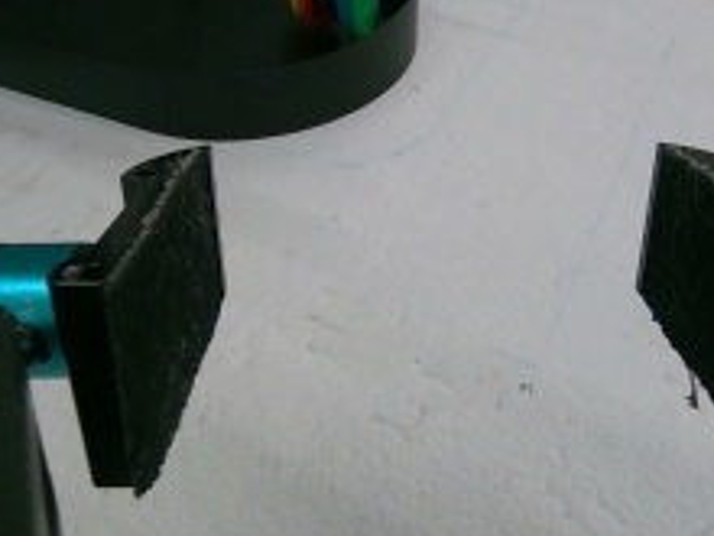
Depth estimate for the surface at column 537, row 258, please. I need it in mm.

221 millimeters.

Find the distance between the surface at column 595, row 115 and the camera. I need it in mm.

272 millimeters.

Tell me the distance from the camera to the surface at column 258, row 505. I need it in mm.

171 millimeters.

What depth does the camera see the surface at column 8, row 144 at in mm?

274 millimeters.

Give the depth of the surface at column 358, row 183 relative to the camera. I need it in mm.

249 millimeters.

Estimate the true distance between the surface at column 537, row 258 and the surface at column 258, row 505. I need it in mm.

112 millimeters.

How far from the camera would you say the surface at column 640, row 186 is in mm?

242 millimeters.

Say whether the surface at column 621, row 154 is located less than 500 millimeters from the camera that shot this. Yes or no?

Yes.

